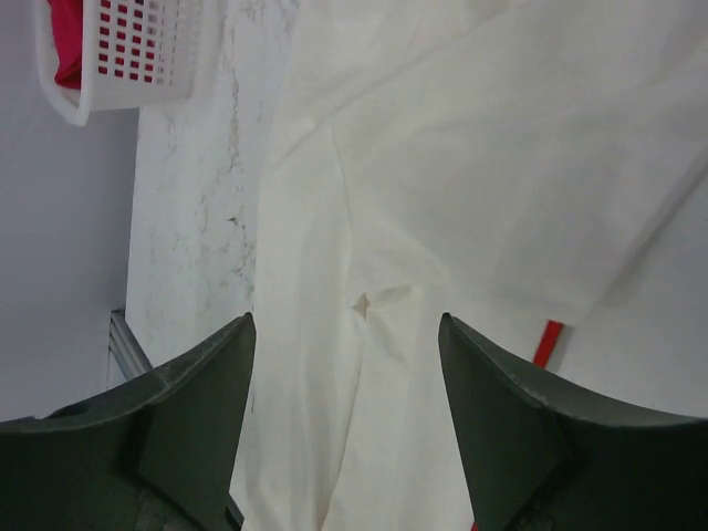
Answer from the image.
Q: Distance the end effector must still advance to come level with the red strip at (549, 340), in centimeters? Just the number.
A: 2.0
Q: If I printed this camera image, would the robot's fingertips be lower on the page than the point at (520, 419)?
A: no
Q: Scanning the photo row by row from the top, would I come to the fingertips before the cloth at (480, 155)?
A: no
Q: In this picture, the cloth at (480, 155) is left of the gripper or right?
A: right
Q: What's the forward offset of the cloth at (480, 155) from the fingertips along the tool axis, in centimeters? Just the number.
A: 10.2
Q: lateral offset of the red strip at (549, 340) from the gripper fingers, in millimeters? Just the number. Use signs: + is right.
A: 92
